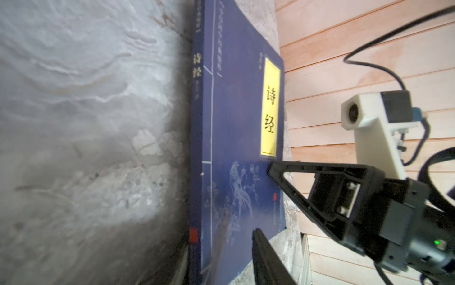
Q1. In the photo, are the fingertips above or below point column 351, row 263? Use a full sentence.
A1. In the photo, the fingertips are above point column 351, row 263.

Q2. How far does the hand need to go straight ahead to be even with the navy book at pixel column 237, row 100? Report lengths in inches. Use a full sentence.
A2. Only counting the approach direction, the navy book at pixel column 237, row 100 is forward of the fingertip plane by 2.3in.

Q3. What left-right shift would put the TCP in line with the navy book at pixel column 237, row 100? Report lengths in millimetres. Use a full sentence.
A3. To line the gripper up with the navy book at pixel column 237, row 100, it needs to move 11mm to the right.

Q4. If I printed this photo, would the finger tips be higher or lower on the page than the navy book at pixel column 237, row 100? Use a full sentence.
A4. The finger tips are lower in the photo.

